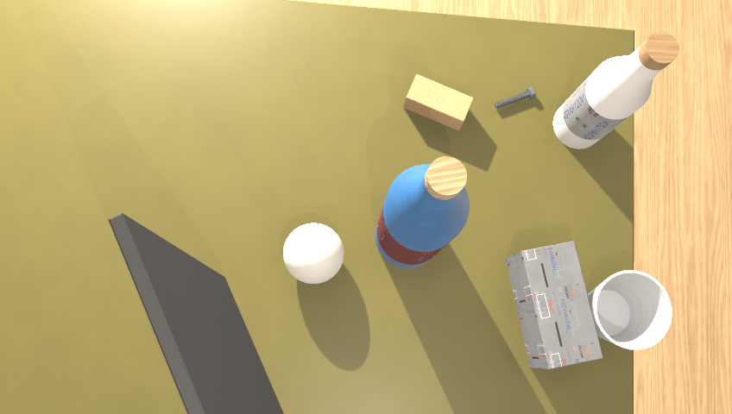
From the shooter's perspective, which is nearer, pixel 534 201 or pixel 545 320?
pixel 545 320

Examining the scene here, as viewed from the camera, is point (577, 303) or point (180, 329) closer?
point (180, 329)

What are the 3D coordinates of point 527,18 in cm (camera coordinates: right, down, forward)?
(35.2, -41.0, 158.2)

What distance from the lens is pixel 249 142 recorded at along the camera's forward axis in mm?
852

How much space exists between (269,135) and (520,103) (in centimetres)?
30.2

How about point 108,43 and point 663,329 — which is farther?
point 108,43

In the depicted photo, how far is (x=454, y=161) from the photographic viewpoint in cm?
54.6

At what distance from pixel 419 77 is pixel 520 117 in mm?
134

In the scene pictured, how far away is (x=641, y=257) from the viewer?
4.899ft

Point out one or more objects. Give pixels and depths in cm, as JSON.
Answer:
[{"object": "box", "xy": [438, 102], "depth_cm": 83.3}, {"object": "bottle", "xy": [613, 92], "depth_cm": 71.6}, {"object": "ball", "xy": [313, 253], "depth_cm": 76.4}, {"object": "bolt", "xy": [516, 98], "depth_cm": 86.6}]

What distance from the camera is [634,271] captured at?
2.507 ft

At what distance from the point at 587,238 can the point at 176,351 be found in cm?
59.5

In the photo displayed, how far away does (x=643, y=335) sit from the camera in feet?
2.561

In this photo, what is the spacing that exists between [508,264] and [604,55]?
290mm

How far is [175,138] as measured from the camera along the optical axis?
2.787ft

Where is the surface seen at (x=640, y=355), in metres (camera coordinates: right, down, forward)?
(0.550, 0.298, 1.455)

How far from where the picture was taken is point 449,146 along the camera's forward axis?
33.91 inches

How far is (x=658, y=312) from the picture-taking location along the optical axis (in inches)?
30.56
